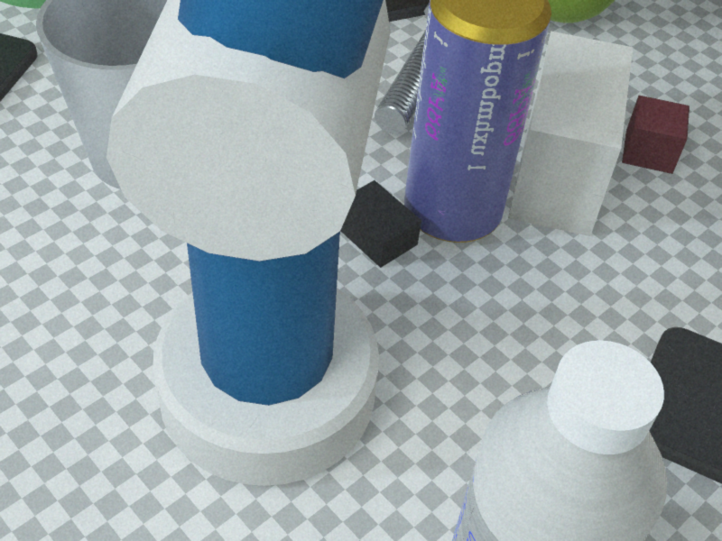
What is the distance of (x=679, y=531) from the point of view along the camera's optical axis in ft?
1.363

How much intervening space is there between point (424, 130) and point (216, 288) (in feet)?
0.517

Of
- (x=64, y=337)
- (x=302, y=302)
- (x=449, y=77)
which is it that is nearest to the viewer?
(x=302, y=302)

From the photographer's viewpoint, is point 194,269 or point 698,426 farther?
point 698,426

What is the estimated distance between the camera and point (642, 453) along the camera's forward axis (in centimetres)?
28.8

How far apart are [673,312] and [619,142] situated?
0.295 ft

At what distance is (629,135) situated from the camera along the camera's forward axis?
55.2 cm

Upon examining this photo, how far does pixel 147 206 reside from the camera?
303mm

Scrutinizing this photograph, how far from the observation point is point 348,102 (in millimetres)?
283

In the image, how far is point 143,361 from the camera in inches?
17.93

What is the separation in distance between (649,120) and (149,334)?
0.957 ft

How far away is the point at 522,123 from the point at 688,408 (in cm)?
15.1

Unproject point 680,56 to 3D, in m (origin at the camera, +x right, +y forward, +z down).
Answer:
(0.204, 0.627, -0.136)

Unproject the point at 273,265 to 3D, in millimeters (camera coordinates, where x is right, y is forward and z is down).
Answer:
(-30, 337, -2)

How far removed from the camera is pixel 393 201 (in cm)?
50.4

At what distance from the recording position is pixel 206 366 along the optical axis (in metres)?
0.407

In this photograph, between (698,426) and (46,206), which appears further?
(46,206)
